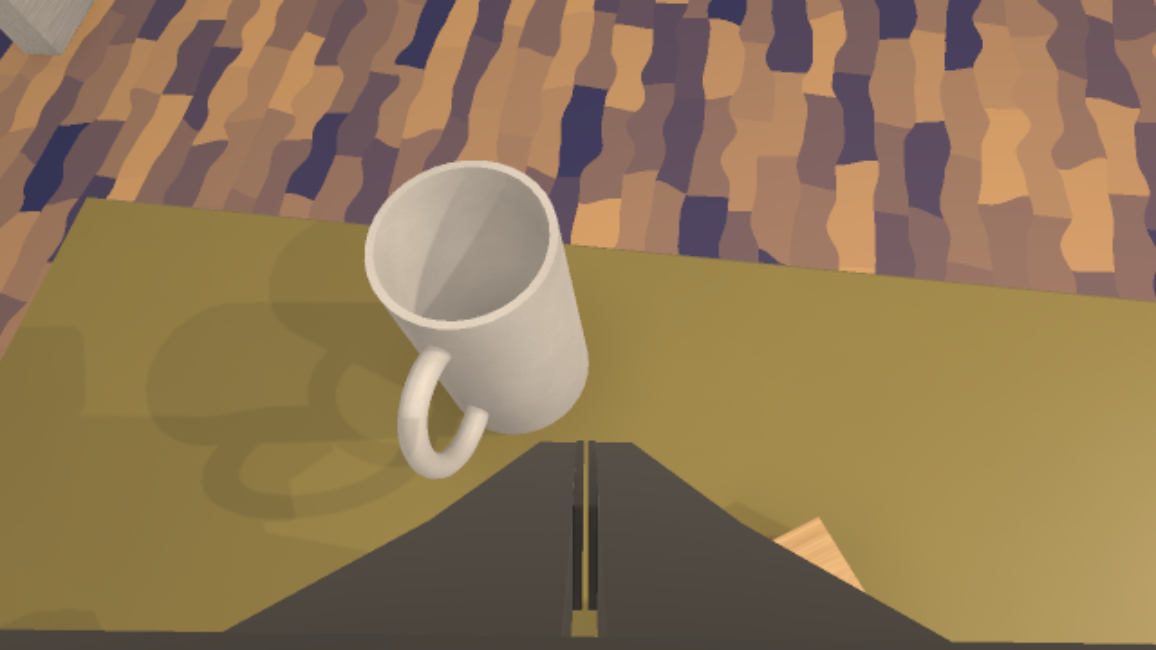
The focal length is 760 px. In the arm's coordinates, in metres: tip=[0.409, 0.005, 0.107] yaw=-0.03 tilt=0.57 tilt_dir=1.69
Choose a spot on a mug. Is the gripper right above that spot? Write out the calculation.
Mug: pixel (468, 271)
Where the gripper would land: (624, 582)
Gap right in the picture ≈ -0.064 m
Gap up in the picture ≈ 0.123 m
Picture right, in the arm's axes = (cos(yaw), sin(yaw)) = (cos(-0.03), sin(-0.03)) = (1.000, -0.030)
Picture up, in the arm's axes = (-sin(yaw), cos(yaw)) = (0.030, 1.000)
Move = gap right * picture right + gap up * picture up = -0.064 * (1.000, -0.030) + 0.123 * (0.030, 1.000) = (-0.060, 0.125) m
Goal = tip + move = (0.409, 0.005) + (-0.060, 0.125) = (0.349, 0.130) m
Length of the move = sqrt((-0.060)^2 + 0.125^2) = 0.139 m
Lined up (within 0.02 m)? 0.139 >= 0.02, so no
